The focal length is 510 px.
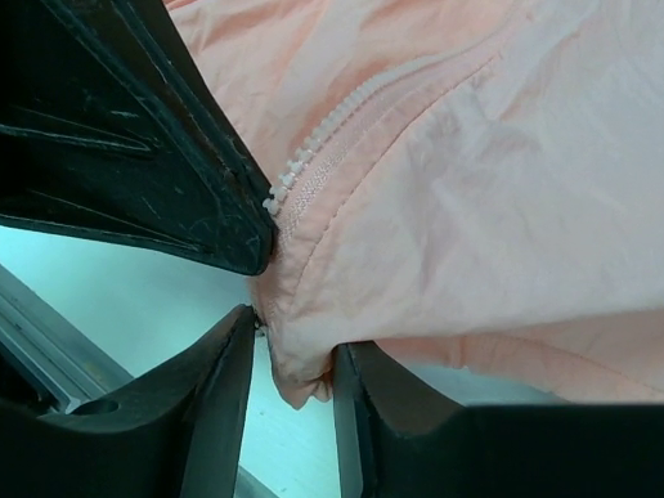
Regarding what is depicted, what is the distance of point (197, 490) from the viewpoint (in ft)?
0.262

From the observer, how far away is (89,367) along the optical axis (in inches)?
15.13

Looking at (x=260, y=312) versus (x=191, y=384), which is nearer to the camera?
(x=191, y=384)

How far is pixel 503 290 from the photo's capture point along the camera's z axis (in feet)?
0.479

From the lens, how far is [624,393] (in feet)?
0.721

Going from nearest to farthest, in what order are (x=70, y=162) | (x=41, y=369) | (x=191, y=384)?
1. (x=191, y=384)
2. (x=70, y=162)
3. (x=41, y=369)

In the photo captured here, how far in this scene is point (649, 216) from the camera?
6.45 inches

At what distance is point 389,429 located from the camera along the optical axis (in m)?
0.064

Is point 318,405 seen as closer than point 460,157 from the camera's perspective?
No

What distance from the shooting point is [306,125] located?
30.3 centimetres

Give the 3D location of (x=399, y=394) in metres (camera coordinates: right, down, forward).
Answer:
(0.011, 0.024, 0.084)

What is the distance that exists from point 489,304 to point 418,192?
37mm

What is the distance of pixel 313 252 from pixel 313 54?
0.218 meters

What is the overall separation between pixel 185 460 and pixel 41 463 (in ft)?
0.117

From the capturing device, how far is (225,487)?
0.106 meters

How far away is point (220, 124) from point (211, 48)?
26.6cm

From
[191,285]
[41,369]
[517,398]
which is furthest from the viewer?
[41,369]

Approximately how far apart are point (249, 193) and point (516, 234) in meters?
0.086

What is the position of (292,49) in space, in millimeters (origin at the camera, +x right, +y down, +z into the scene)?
(-25, -128, 325)

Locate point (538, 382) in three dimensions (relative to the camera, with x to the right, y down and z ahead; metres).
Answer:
(0.096, 0.063, 0.236)

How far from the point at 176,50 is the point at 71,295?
353mm

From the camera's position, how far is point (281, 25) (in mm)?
337

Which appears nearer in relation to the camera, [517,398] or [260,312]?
[260,312]
